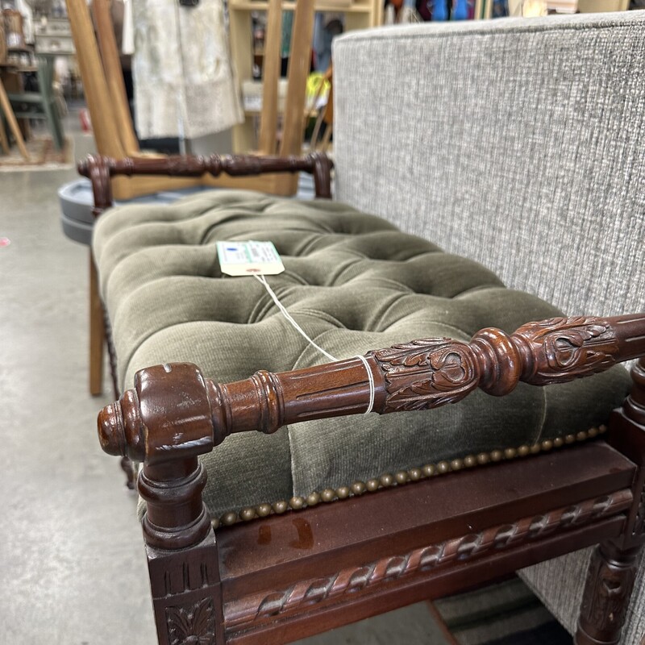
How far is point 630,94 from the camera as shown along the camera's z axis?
57cm

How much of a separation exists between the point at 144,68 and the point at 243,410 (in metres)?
1.54

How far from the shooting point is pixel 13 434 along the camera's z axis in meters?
1.18

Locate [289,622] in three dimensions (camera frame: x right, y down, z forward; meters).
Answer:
(-0.02, 0.22, 0.43)

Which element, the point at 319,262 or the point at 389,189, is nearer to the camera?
the point at 319,262

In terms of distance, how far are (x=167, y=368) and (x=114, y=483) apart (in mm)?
812

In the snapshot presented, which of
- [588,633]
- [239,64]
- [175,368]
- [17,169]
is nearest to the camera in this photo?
[175,368]

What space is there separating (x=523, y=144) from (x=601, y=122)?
12 centimetres

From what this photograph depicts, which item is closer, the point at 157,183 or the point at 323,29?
the point at 157,183

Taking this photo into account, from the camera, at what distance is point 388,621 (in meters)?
0.79

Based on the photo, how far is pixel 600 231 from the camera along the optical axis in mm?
623

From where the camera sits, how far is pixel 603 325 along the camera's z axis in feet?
1.36

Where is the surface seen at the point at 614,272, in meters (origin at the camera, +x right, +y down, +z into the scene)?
(0.30, -0.05, 0.61)

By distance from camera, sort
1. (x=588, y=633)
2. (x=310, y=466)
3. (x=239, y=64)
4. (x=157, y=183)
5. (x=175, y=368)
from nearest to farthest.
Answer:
(x=175, y=368), (x=310, y=466), (x=588, y=633), (x=157, y=183), (x=239, y=64)

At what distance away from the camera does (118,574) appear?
0.86 m

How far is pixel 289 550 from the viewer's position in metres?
0.41

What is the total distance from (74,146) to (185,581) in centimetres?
476

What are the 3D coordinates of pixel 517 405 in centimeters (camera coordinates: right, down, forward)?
(16, 7, 50)

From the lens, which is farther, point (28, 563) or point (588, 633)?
point (28, 563)

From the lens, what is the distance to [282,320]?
0.57 meters

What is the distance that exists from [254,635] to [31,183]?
3542mm

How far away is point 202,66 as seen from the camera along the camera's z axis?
1661 mm

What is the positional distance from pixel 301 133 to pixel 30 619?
1.17m
